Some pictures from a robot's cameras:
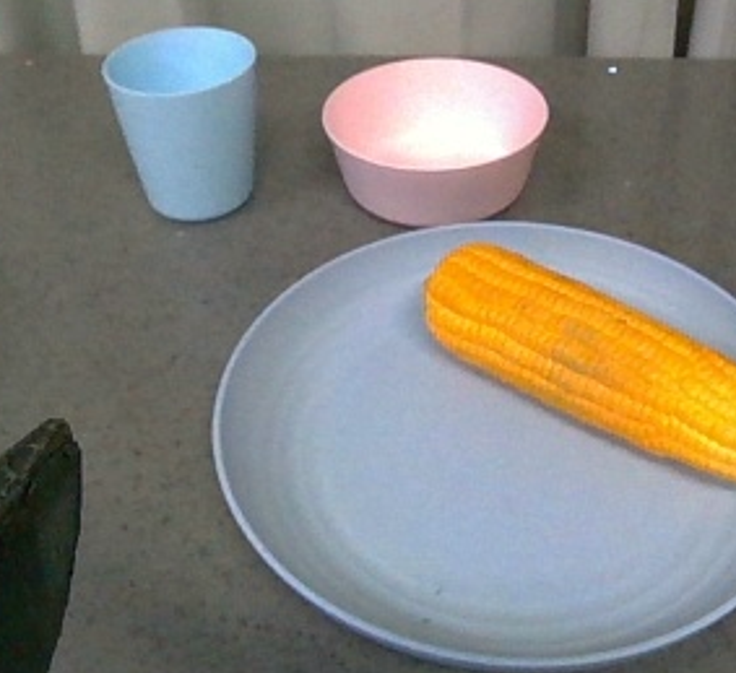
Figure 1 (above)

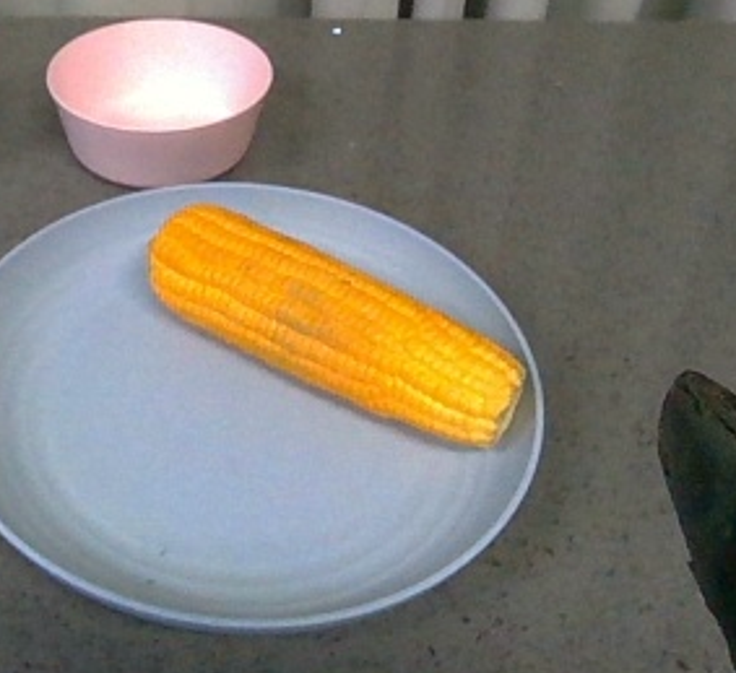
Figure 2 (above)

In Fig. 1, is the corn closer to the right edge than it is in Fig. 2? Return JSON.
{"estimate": "yes"}
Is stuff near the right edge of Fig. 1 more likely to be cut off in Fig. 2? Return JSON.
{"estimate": "no"}
